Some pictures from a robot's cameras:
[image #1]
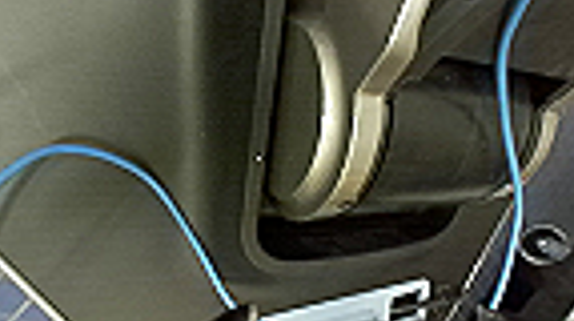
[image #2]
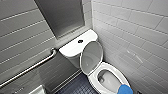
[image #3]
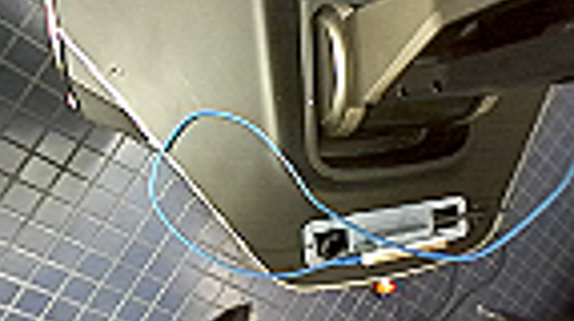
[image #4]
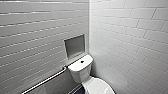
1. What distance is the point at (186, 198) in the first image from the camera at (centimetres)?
22.4 cm
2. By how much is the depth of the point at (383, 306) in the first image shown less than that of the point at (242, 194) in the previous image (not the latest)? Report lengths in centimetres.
5.1 cm
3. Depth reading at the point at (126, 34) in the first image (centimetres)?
19.9 cm
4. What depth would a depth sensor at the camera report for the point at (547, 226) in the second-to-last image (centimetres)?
98.6 cm
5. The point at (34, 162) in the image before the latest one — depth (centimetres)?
60.6 cm
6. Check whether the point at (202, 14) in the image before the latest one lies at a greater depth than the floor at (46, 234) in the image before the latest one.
no
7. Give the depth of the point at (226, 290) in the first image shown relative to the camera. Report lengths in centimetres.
24.1 cm
